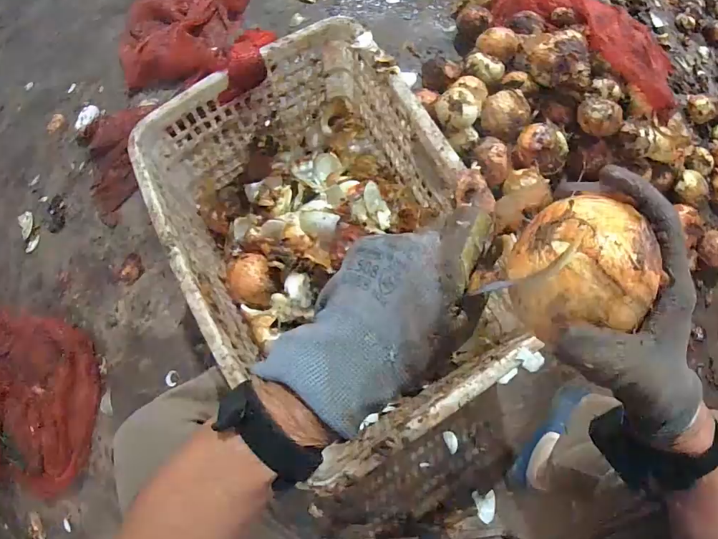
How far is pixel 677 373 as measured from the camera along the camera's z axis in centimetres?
19.3

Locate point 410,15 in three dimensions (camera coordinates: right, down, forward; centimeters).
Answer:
(7.5, -58.2, 89.0)

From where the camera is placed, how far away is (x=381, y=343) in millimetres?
228

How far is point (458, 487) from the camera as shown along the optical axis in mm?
656

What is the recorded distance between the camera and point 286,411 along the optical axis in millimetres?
226

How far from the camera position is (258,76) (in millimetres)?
579

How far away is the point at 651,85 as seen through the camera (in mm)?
689

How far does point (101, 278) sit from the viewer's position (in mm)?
775

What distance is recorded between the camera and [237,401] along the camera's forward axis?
9.13 inches

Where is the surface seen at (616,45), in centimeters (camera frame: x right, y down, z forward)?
(47.1, -47.0, 68.6)

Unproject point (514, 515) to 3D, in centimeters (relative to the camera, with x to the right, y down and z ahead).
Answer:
(24.5, 42.5, 63.6)

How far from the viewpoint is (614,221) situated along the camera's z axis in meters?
0.186
